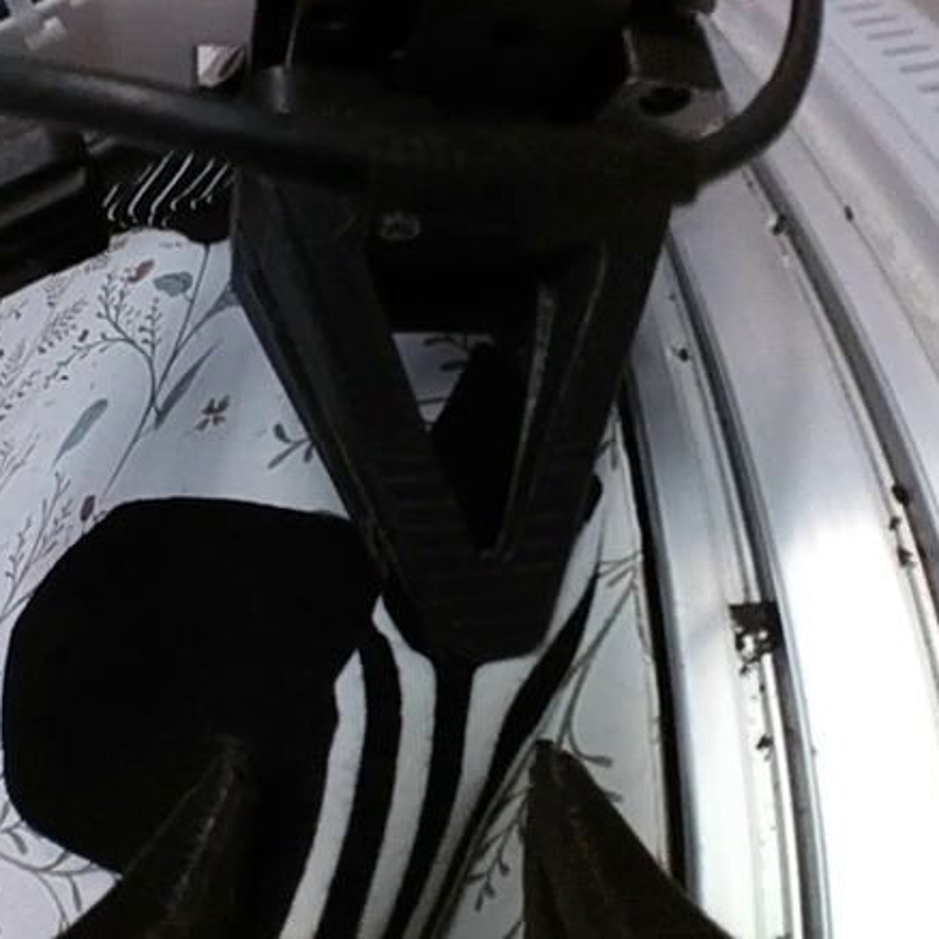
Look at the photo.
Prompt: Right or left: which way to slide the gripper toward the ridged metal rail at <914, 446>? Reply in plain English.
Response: For the ridged metal rail at <914, 446>, it's right.

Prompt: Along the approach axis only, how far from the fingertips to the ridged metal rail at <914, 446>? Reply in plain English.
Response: 30mm more.

